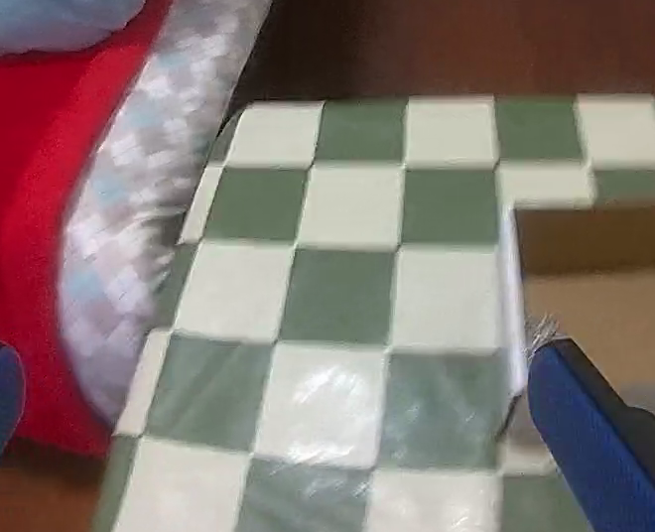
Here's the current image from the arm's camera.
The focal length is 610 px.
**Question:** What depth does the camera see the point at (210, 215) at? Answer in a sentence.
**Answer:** It's 0.482 m away.

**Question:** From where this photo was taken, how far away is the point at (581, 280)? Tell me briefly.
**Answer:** About 0.401 m from the camera.

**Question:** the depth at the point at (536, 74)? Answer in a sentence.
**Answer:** It's about 1.170 m away.

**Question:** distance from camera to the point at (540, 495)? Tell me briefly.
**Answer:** Approximately 0.329 m.

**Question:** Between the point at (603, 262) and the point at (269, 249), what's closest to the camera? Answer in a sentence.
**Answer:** It's the point at (603, 262).

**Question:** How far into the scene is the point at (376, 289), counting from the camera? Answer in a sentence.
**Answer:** The point at (376, 289) sits about 0.426 m away.

